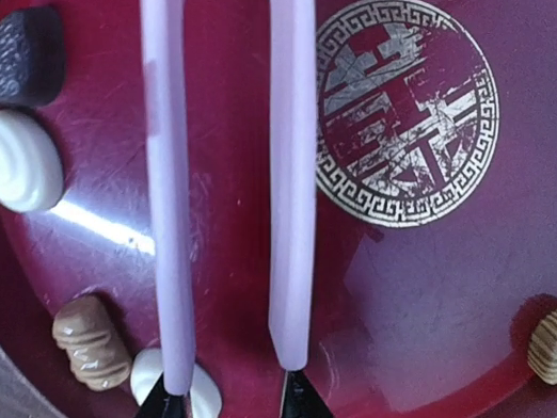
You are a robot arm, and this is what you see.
Range to the red plate seen at (441, 39) (centimetres)? A rough figure will do. Just the number. 9
How far above or below the gripper's pointing line is the red plate seen at (441, 39) in the wrist camera image (centimetres)? A rough figure will do. Just the number. Use signs: + is down. -9
Sideways and up-down adjustment to point the claw at the tan chocolate seen at (85, 333) (centimetres)? A rough figure will do. Just the number. Positive means left and down. (+5, +0)
How far is the tan chocolate seen at (85, 333) from where the picture was taken (centimetres)? A rough figure will do. Just the number. 10
The gripper needs to line up with the red plate seen at (441, 39); what side-to-side move does that take (centimetres)? A rough figure will do. Just the number. Use signs: + is left. -6
